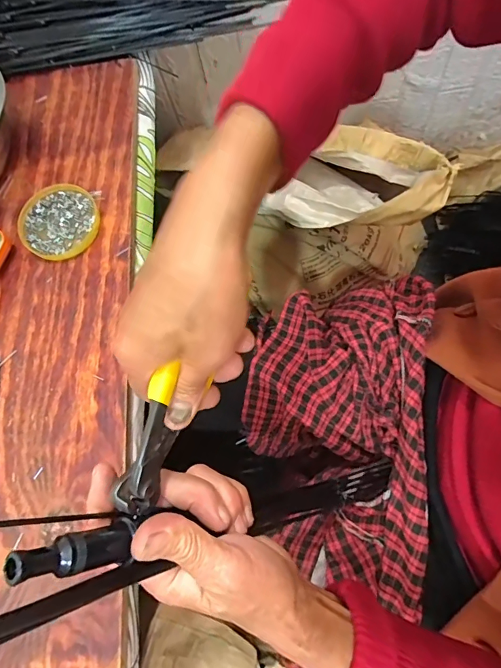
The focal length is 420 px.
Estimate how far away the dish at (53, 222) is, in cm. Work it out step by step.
Endpoints: (17, 222), (100, 222)
True span ≈ 8.7 cm
Span in the image = 100 - 17 = 83 px
Distance from the camera = focal length * true span / span in the image = 420 * 8.7 / 83 = 44.0 cm
